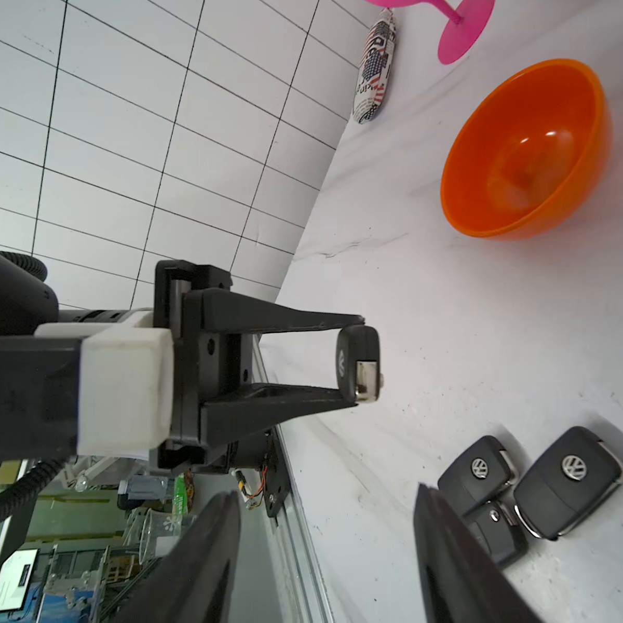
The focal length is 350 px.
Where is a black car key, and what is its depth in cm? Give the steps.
Position in the image: (577, 472)
Endpoints: (523, 523), (605, 445)
Apparent size = √((605 − 523)² + (523 − 445)²) = 113 px
Physical size ≈ 6.8 cm
Depth = focal length × physical size ÷ apparent size = 350 × 6.8 ÷ 113 = 21.1 cm
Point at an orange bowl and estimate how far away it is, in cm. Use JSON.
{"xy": [525, 165], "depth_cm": 27.2}
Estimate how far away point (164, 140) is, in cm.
61.5
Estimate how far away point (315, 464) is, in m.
0.466
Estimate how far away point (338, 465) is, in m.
0.423
